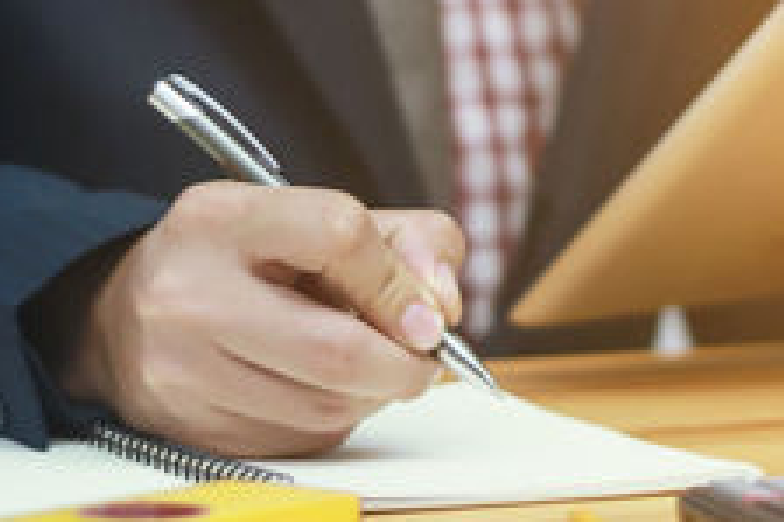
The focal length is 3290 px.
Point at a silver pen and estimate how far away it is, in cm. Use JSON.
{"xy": [267, 173], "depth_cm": 108.3}
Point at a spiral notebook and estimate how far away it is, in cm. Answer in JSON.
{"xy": [106, 471], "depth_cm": 98.5}
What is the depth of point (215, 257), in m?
1.020
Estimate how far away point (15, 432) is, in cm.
104.2
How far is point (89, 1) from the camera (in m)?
1.403
